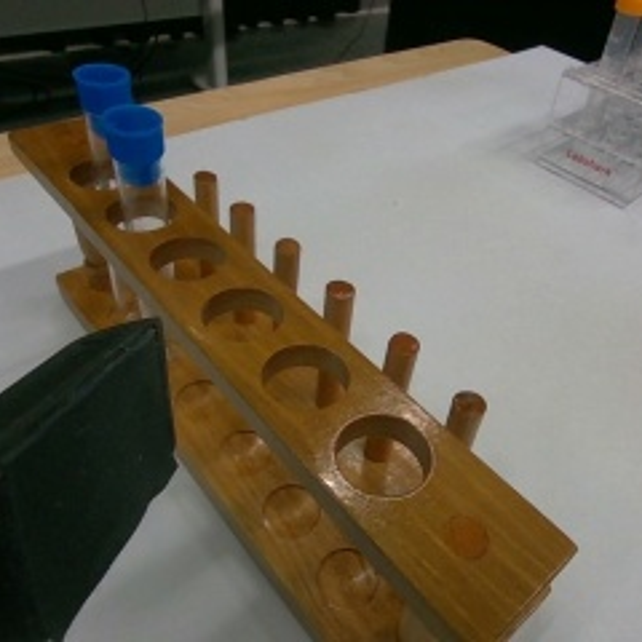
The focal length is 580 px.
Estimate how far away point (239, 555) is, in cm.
20.2
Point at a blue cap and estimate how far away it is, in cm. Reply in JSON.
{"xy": [132, 124], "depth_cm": 17.0}
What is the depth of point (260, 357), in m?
0.153
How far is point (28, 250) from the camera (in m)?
0.300
